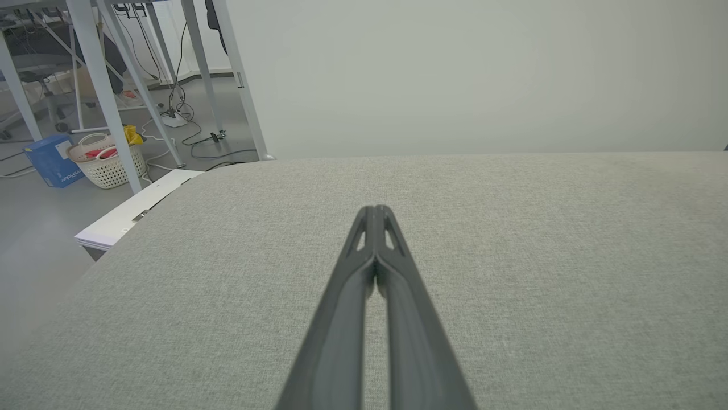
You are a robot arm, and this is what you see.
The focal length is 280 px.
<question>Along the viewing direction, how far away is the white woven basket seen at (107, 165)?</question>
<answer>around 112.3 centimetres</answer>
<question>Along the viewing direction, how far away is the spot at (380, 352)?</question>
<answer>around 20.3 centimetres</answer>
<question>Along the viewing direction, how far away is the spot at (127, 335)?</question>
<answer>around 22.8 centimetres</answer>
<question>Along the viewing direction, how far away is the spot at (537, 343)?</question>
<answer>around 19.9 centimetres</answer>
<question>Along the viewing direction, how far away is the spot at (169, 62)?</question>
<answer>around 203.8 centimetres</answer>
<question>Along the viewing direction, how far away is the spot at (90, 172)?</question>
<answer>around 114.6 centimetres</answer>
